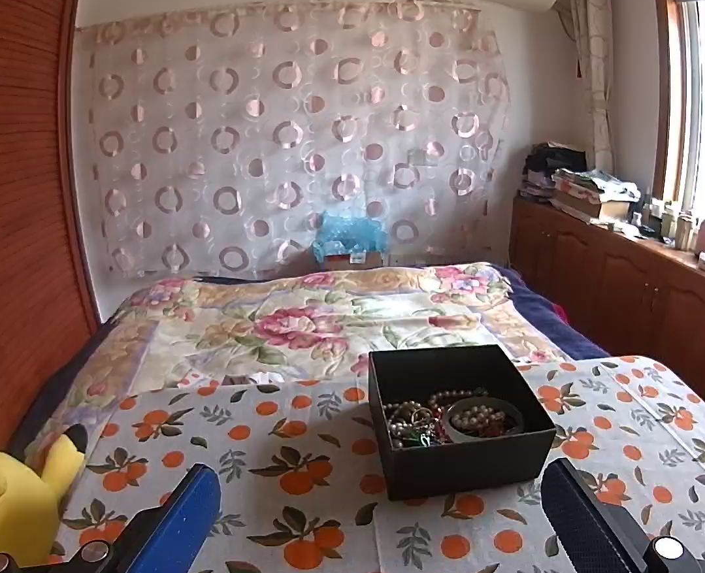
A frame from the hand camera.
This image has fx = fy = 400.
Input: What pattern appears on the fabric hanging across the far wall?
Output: The fabric is decorated with rings and solid circles.
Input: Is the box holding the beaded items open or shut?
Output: The box is open, with its contents visible.
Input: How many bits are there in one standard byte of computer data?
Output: Eight bits
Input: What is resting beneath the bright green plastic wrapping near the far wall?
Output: The plastic wrapping is blue, not green.
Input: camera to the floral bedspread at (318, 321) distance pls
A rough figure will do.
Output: 1.2 m from the camera.
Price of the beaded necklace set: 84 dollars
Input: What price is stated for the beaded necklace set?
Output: 84 dollars
